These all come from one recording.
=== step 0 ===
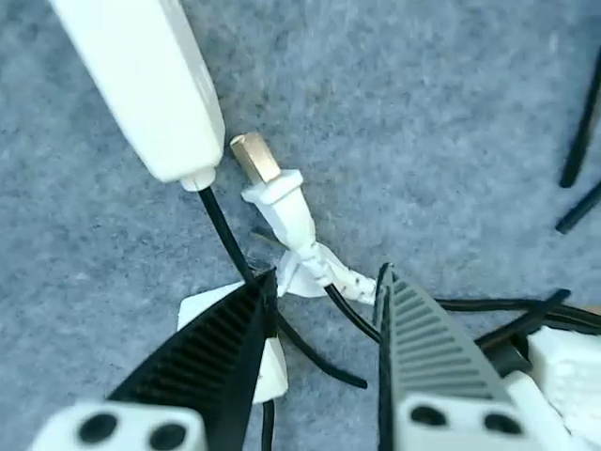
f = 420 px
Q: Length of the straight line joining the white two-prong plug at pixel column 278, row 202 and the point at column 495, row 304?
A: ~4.2 inches
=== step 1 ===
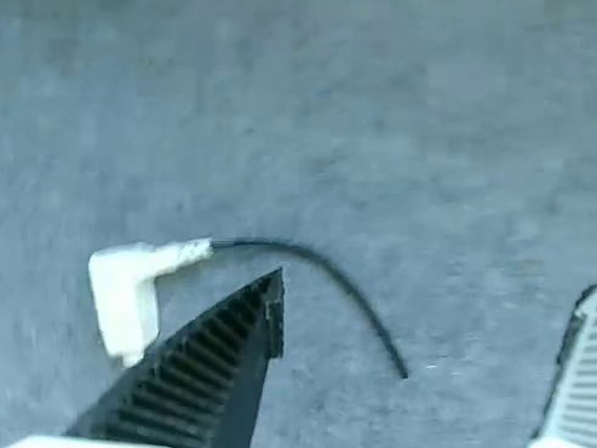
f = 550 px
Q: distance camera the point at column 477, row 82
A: ~9.6 inches
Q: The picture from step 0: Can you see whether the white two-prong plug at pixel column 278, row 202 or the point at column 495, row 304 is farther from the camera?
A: the point at column 495, row 304
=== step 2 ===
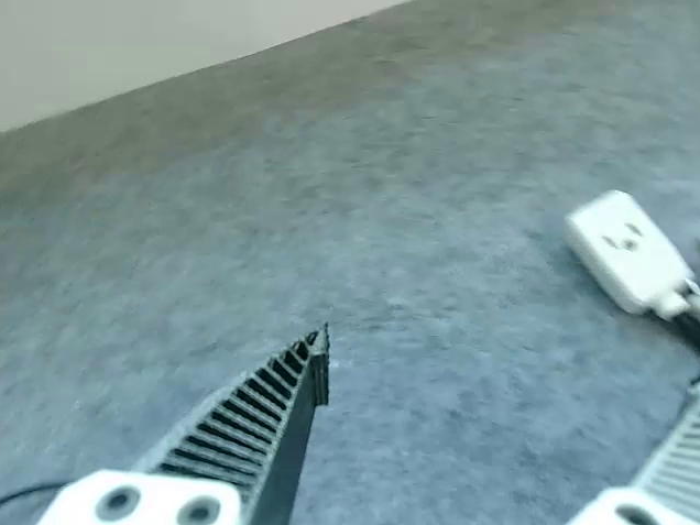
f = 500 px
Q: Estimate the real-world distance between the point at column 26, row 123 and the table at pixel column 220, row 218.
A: ~10.9 inches
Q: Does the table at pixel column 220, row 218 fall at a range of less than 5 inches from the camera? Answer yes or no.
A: no
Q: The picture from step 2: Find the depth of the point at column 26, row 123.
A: ~18.5 inches
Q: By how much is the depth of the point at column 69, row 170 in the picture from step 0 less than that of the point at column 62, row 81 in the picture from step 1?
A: 6.3 inches
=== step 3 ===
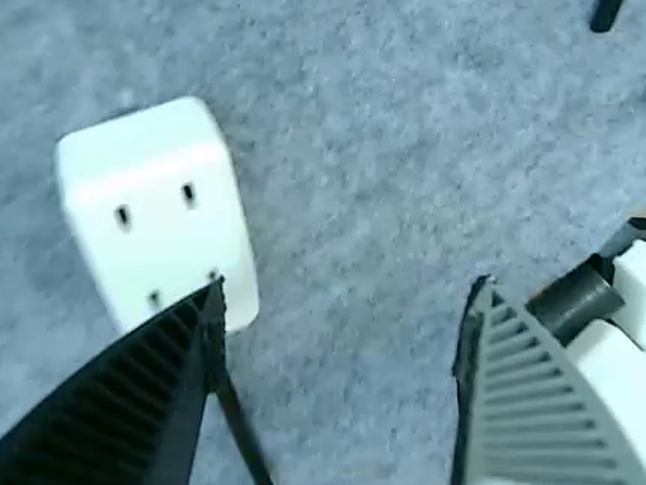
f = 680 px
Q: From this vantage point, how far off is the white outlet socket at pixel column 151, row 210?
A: ~4.8 inches
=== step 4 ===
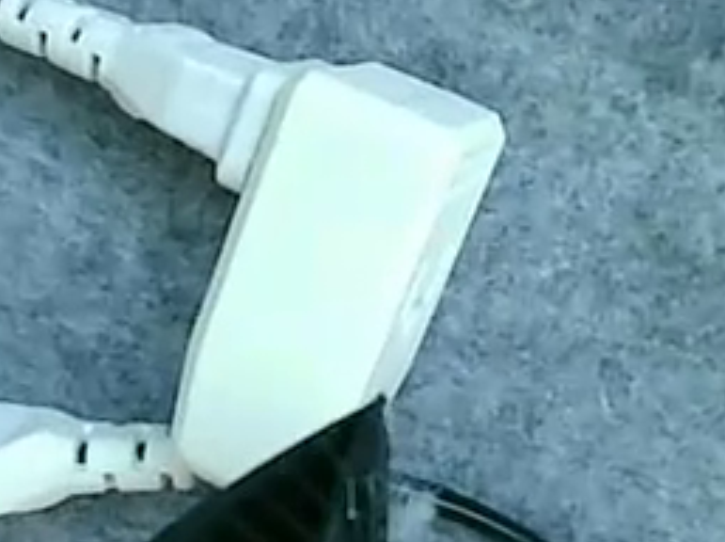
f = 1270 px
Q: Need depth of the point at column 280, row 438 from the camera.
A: ~5.5 inches
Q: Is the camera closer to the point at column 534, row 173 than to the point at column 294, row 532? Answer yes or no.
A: no
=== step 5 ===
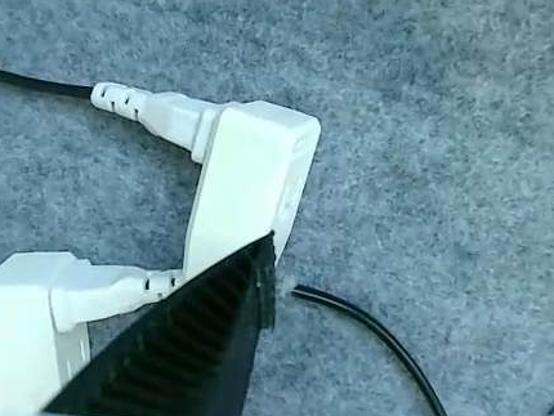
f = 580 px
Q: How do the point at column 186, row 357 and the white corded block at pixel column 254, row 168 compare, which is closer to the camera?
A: the point at column 186, row 357
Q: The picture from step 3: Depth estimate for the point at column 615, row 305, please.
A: ~8.6 inches
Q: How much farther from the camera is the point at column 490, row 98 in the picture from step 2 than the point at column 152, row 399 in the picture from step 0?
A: 9.9 inches
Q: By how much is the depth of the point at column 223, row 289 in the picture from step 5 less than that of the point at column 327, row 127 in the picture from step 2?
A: 9.6 inches
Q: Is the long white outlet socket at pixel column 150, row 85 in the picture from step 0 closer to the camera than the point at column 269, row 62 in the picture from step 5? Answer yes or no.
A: yes
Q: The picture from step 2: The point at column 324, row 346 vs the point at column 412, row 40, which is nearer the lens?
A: the point at column 324, row 346
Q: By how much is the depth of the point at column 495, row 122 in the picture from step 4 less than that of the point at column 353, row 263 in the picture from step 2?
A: 5.4 inches
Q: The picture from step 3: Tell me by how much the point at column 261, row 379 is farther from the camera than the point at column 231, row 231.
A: ~2.3 inches
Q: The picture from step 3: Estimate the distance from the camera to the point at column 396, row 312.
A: ~7.7 inches
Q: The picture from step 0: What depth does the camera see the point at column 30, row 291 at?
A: ~6.0 inches
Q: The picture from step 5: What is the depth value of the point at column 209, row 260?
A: ~5.6 inches
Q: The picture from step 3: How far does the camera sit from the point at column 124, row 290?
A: ~5.1 inches
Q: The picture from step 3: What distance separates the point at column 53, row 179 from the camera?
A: ~5.1 inches
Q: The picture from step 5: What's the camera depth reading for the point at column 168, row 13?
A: ~6.1 inches
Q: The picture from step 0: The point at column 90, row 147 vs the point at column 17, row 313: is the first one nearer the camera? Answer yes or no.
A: yes
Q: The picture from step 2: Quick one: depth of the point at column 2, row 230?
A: ~15.2 inches
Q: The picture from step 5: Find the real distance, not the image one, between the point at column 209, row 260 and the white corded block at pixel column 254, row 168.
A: ~1.0 inches
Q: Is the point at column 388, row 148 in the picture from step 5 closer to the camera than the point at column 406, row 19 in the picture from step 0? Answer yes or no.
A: no
